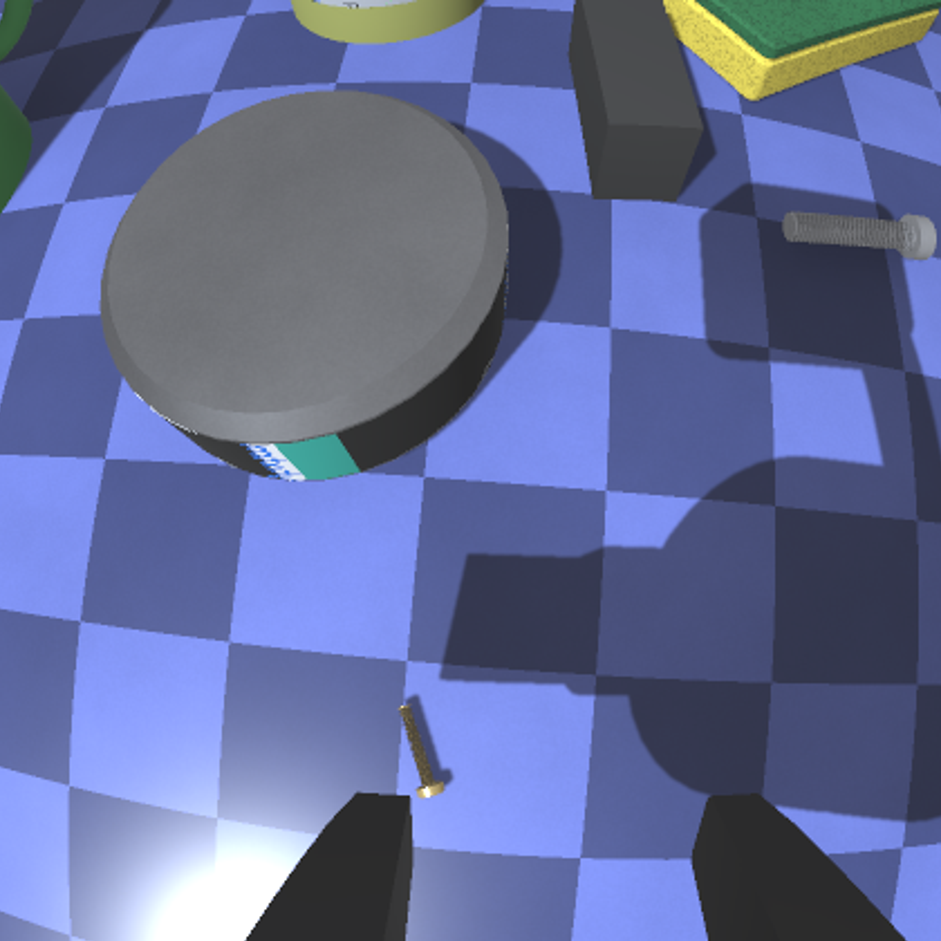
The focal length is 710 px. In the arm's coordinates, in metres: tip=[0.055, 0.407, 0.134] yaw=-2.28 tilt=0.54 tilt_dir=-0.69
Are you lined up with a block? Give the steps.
Block: pixel (632, 99)
Spot straight below the gripper: (530, 763)
Offset right in the picture ≈ 0.019 m
Offset up in the picture ≈ 0.143 m
Picture right, in the arm's axes = (cos(yaw), sin(yaw)) = (cos(-2.28), sin(-2.28)) = (-0.651, -0.759)
Picture up, in the arm's axes = (-sin(yaw), cos(yaw)) = (0.759, -0.651)
Move = offset right × picture right + offset up × picture up = 0.019 × (-0.651, -0.759) + 0.143 × (0.759, -0.651) = (0.096, -0.108) m
Target = tip + move = (0.055, 0.407) + (0.096, -0.108) = (0.151, 0.299) m
Length of the move = √(0.096² + (-0.108)²) = 0.144 m
Lined up (within 0.02 m)? 0.144 ≥ 0.02, so no
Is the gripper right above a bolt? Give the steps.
Bolt: pixel (420, 758)
Spot straight below the gripper: (530, 763)
Offset right in the picture ≈ -0.022 m
Offset up in the picture ≈ 0.001 m
Picture right, in the arm's axes = (cos(yaw), sin(yaw)) = (cos(-2.28), sin(-2.28)) = (-0.651, -0.759)
Picture up, in the arm's axes = (-sin(yaw), cos(yaw)) = (0.759, -0.651)
Move = offset right × picture right + offset up × picture up = -0.022 × (-0.651, -0.759) + 0.001 × (0.759, -0.651) = (0.015, 0.016) m
Target = tip + move = (0.055, 0.407) + (0.015, 0.016) = (0.070, 0.423) m
Length of the move = √(0.015² + 0.016²) = 0.022 m
Lined up (within 0.02 m)? 0.022 ≥ 0.02, so no
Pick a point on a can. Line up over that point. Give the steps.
Can: pixel (310, 283)
Spot straight below the gripper: (530, 763)
Offset right in the picture ≈ -0.044 m
Offset up in the picture ≈ 0.086 m
Picture right, in the arm's axes = (cos(yaw), sin(yaw)) = (cos(-2.28), sin(-2.28)) = (-0.651, -0.759)
Picture up, in the arm's axes = (-sin(yaw), cos(yaw)) = (0.759, -0.651)
Move = offset right × picture right + offset up × picture up = -0.044 × (-0.651, -0.759) + 0.086 × (0.759, -0.651) = (0.094, -0.023) m
Target = tip + move = (0.055, 0.407) + (0.094, -0.023) = (0.149, 0.384) m
Length of the move = √(0.094² + (-0.023)²) = 0.097 m
Lined up before the move (within 0.02 m)? 0.097 ≥ 0.02, so no
